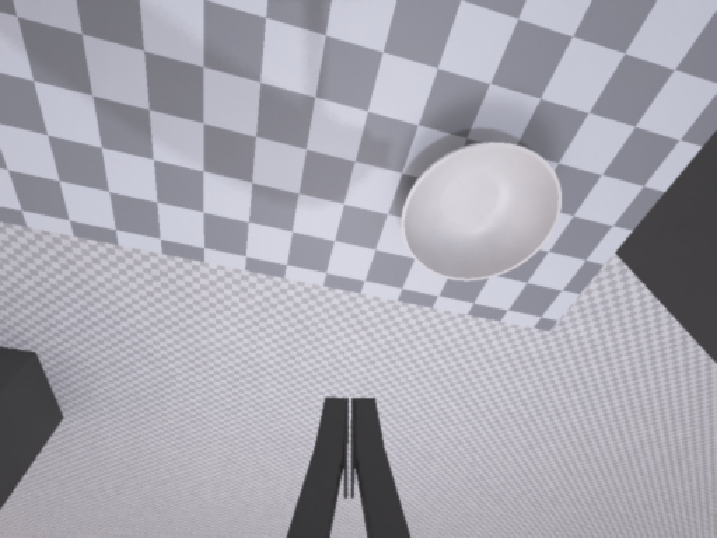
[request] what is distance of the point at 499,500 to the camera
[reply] 7.7 feet
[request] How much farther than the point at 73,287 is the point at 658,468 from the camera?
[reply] 2.5 feet
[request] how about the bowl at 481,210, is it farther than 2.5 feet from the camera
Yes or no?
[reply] no
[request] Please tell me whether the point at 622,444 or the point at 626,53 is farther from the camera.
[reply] the point at 622,444
